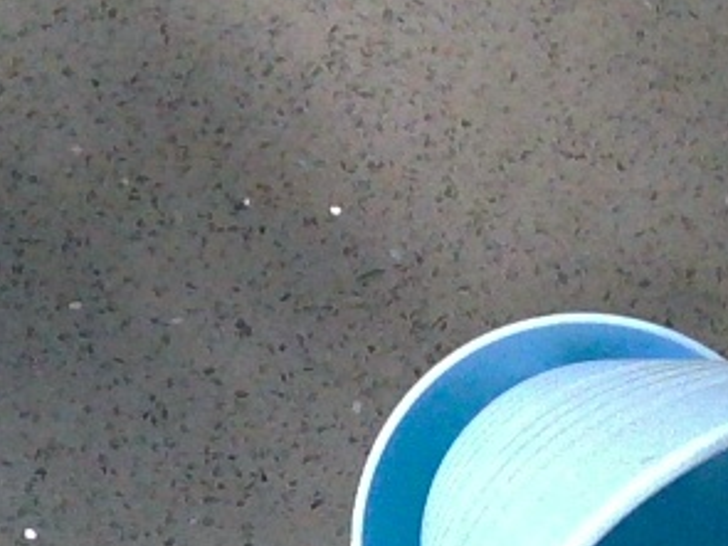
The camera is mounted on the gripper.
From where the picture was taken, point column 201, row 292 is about 9.9 inches away.
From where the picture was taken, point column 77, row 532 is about 9.1 inches away.
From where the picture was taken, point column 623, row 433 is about 3.4 inches away.
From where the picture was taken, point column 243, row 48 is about 10.7 inches away.
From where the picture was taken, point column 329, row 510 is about 9.2 inches away.
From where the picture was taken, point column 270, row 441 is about 9.4 inches away.
